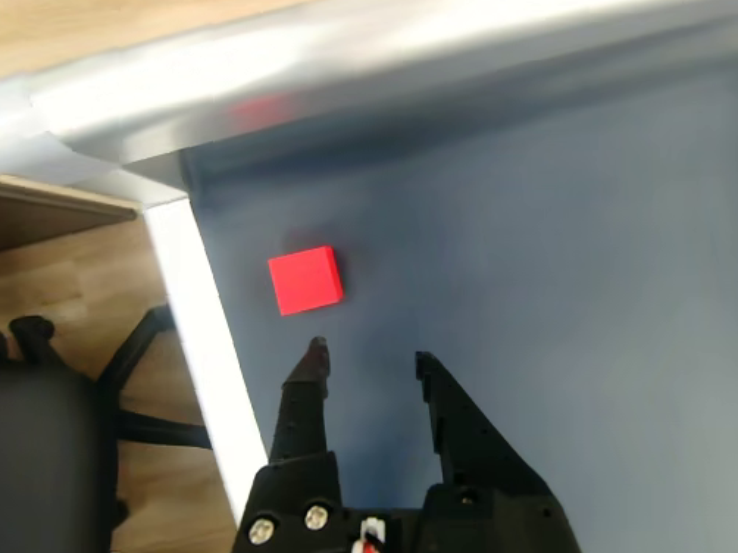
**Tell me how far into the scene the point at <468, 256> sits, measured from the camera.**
23.2 centimeters

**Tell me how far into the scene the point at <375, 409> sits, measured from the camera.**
23.1 centimeters

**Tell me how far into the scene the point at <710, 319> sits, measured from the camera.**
23.1 centimeters

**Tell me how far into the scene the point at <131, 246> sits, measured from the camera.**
100.1 centimeters

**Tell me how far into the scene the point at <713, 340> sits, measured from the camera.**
23.0 centimeters

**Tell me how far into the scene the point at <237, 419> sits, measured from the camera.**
21.9 centimeters

